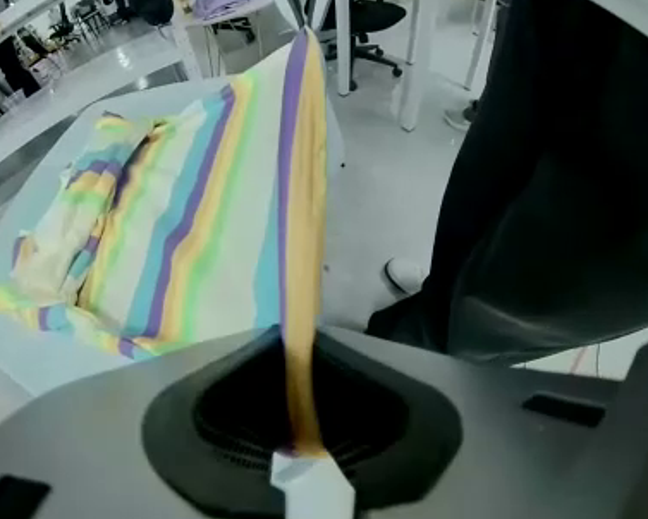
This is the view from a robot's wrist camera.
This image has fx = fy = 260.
[INFO] pixel (382, 189) behind pixel (160, 12) (depth): 61 cm
[INFO] camera depth of pixel (427, 253): 98 cm
[INFO] farther target (pixel (83, 251), pixel (172, 134)): Pixel (172, 134)
[INFO] real distance pixel (172, 134) to pixel (354, 239): 78 cm
[INFO] depth reading for pixel (354, 239): 101 cm
[INFO] range to pixel (102, 170): 27 cm
